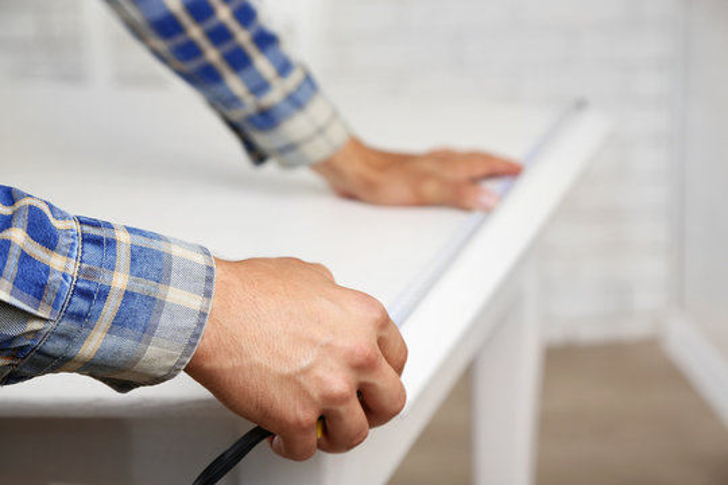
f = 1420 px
Looking through the camera, the shirt cuff seen at 128,309 is about 694 mm away.
